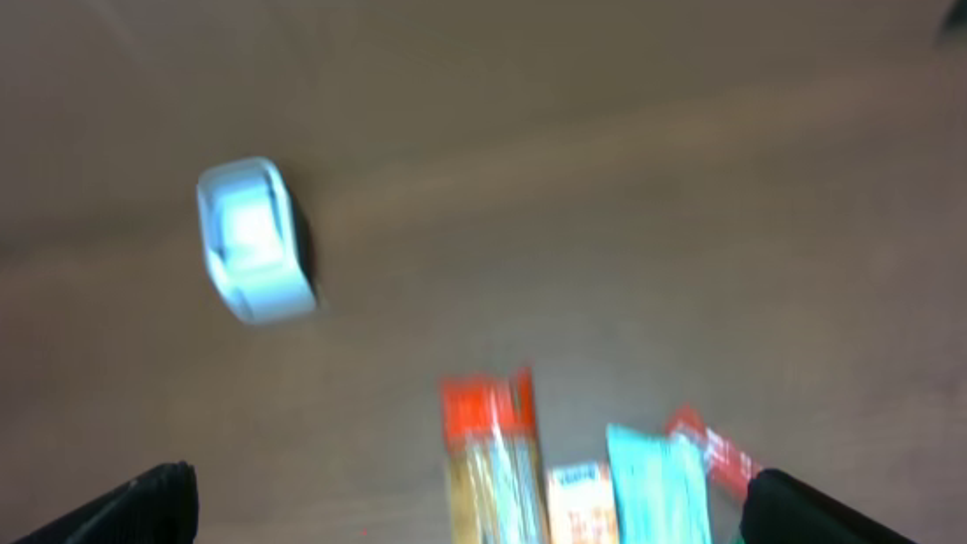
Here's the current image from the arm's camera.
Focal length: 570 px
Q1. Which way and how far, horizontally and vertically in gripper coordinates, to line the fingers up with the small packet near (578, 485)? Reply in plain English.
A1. You'd move 8.3 cm to the right and 26.9 cm down.

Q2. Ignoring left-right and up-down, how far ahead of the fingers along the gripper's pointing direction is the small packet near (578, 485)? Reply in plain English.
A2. 28.4 cm or so.

